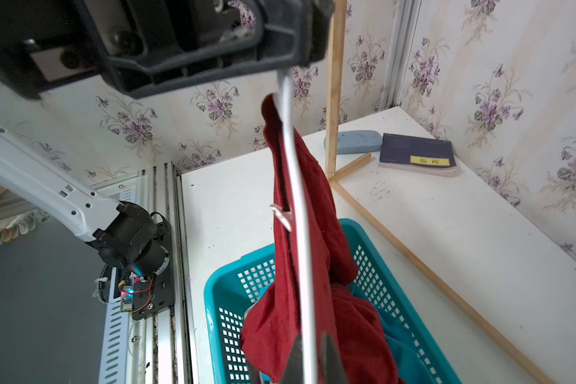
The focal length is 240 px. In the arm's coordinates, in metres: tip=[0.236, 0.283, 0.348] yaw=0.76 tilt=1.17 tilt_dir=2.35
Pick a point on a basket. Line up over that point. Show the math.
Basket: at (232, 332)
Where the gripper would land: (313, 348)
Offset right in the image ≈ -0.131 m
Offset up in the image ≈ 0.080 m
Image right, in the arm's axes = (cos(yaw), sin(yaw)) = (cos(0.76), sin(0.76)) = (0.725, 0.689)
Image up, in the arm's axes = (-sin(yaw), cos(yaw)) = (-0.689, 0.725)
Move = offset right * image right + offset up * image up = -0.131 * (0.725, 0.689) + 0.080 * (-0.689, 0.725) = (-0.150, -0.032) m
Goal = tip + move = (0.236, 0.283) + (-0.150, -0.032) = (0.086, 0.251) m
Distance to move = sqrt((-0.150)^2 + (-0.032)^2) = 0.153 m
Lined up before moving (within 0.02 m)? 0.153 >= 0.02, so no
